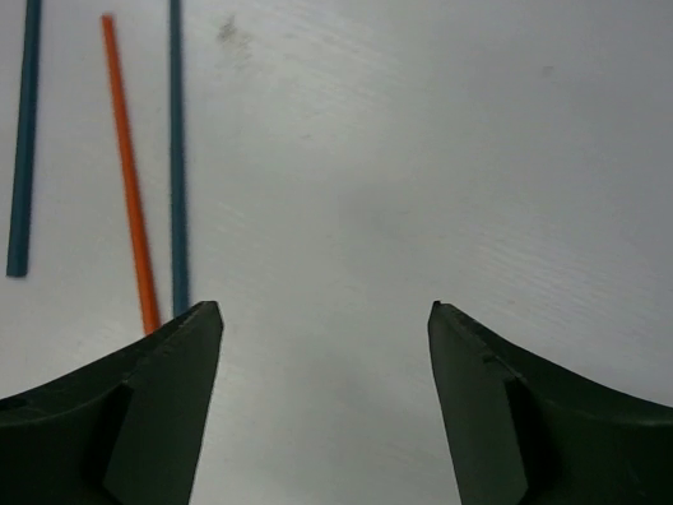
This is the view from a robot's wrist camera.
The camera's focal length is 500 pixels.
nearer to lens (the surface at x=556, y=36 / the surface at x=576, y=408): the surface at x=576, y=408
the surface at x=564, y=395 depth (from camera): 7.9 centimetres
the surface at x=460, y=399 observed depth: 11.4 centimetres
